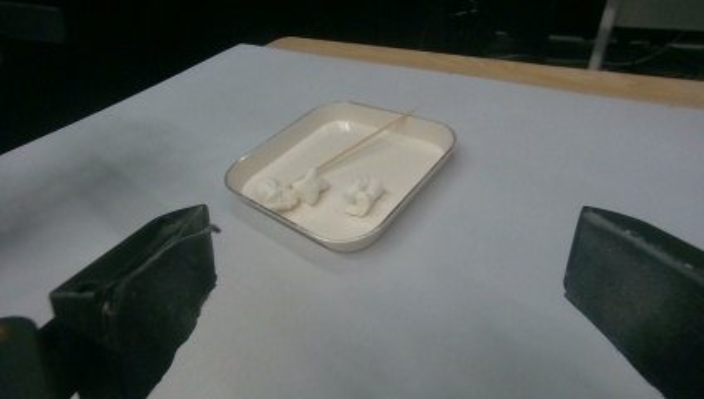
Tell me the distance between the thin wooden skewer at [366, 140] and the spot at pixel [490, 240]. 15 cm
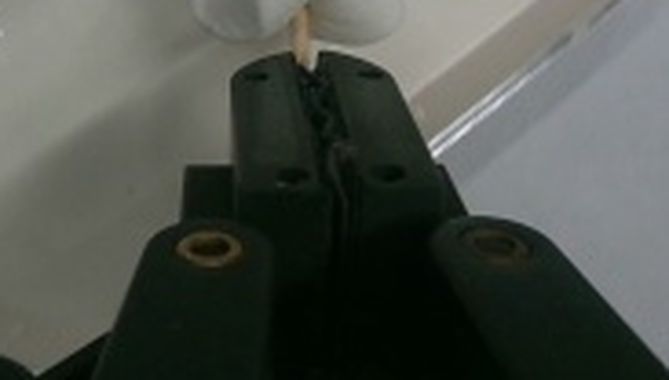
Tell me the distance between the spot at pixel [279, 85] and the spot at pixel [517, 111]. 6 cm
